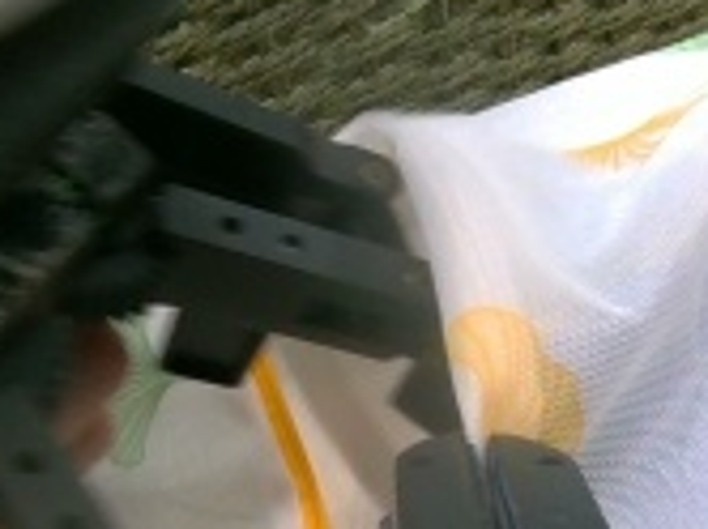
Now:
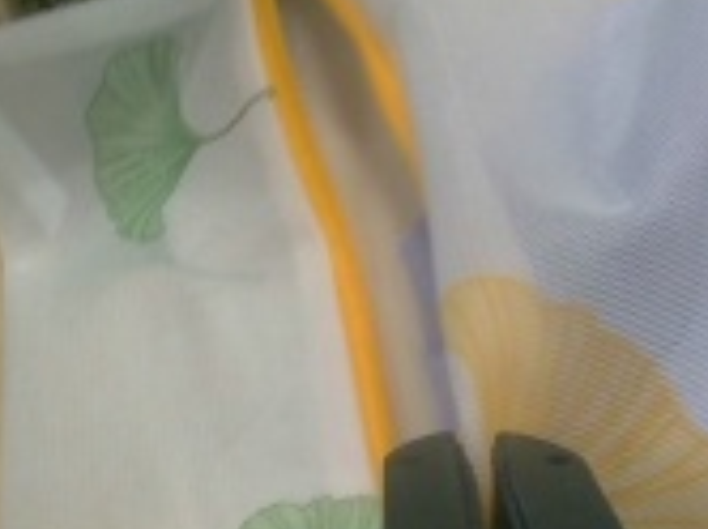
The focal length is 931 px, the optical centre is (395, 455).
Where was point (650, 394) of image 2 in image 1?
out of view
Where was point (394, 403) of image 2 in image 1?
out of view
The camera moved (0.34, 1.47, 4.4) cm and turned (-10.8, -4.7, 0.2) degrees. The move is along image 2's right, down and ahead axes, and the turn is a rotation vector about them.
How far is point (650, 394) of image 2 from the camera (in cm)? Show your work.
In image 1: out of view, so can't triangulate
Depth ≈ 16.3 cm
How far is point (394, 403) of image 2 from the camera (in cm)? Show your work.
In image 1: out of view, so can't triangulate
Depth ≈ 17.7 cm
